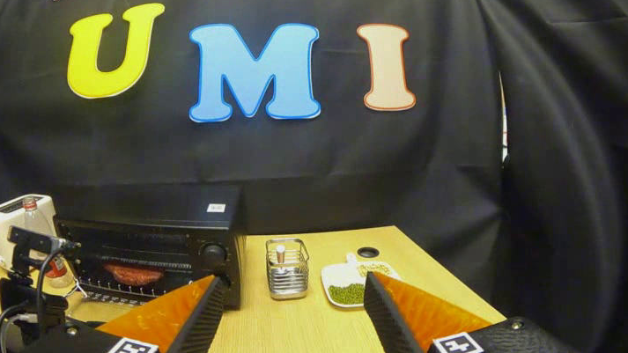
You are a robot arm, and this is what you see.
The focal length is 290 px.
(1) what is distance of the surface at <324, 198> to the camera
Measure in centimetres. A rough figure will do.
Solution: 77
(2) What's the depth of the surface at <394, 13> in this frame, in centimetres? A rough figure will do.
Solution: 71
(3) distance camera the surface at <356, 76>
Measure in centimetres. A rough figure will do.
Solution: 72
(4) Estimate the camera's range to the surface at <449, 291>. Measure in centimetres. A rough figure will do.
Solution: 45
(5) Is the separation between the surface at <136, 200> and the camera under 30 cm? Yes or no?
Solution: no
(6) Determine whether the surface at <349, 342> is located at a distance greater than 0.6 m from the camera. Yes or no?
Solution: no
